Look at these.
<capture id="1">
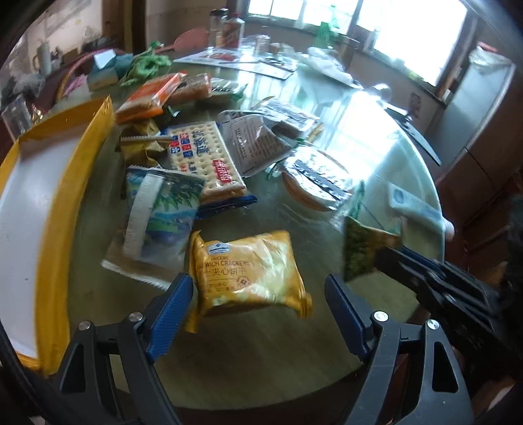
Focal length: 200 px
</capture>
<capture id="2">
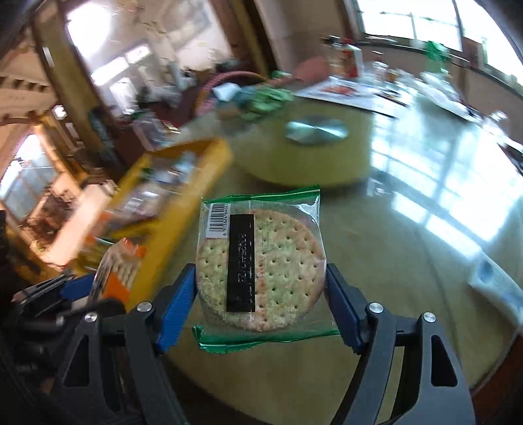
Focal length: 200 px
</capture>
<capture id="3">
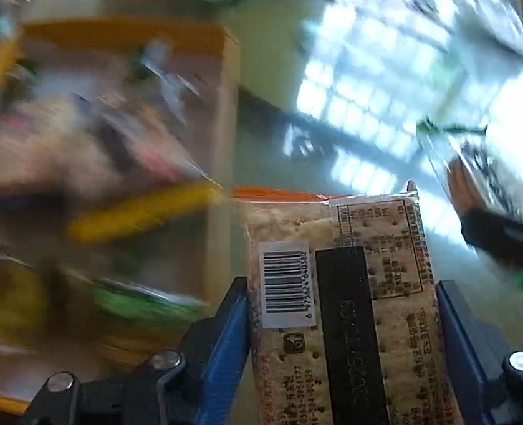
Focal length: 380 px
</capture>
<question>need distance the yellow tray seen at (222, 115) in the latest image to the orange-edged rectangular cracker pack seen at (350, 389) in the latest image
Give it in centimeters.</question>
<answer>The distance is about 20.9cm.</answer>
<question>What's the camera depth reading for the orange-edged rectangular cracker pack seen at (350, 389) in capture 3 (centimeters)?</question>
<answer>Somewhere near 9.0cm.</answer>
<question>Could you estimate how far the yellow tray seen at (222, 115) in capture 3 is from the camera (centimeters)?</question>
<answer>Maybe 25.9cm.</answer>
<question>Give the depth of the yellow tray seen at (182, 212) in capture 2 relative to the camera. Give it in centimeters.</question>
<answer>That's 25.7cm.</answer>
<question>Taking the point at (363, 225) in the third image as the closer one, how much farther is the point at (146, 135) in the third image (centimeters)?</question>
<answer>Depth difference is 11.4cm.</answer>
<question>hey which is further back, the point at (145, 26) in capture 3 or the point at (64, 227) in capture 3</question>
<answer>That's the point at (145, 26) in capture 3.</answer>
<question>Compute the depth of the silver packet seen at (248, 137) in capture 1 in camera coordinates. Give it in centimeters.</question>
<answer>The silver packet seen at (248, 137) in capture 1 sits about 18.5cm away.</answer>
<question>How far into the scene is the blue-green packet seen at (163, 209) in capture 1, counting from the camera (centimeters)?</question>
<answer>Approximately 12.7cm.</answer>
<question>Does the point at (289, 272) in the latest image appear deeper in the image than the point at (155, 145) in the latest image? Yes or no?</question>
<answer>No</answer>
